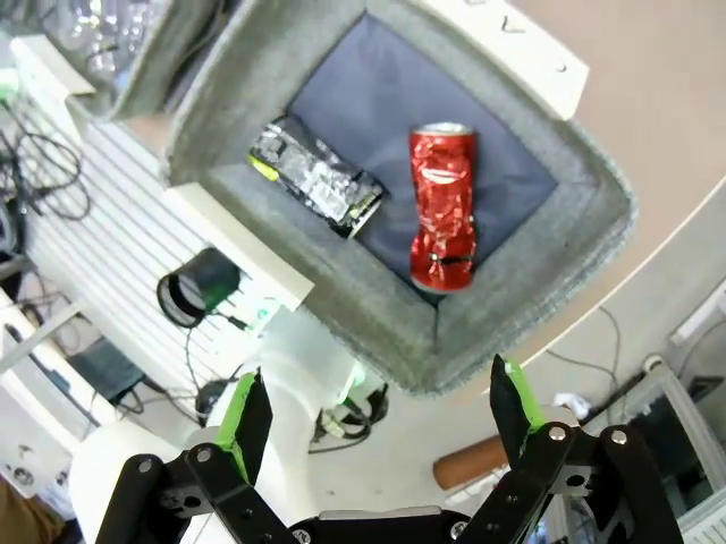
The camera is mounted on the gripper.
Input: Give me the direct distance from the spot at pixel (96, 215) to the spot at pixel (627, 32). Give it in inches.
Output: Roughly 26.1in
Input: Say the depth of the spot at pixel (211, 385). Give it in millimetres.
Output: Roughly 556mm
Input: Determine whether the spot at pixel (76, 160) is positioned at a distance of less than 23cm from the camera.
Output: No
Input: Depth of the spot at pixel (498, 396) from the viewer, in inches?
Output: Roughly 5.2in
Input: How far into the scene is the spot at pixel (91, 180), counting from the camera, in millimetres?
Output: Roughly 491mm
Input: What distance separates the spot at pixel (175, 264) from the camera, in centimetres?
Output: Roughly 48.6cm
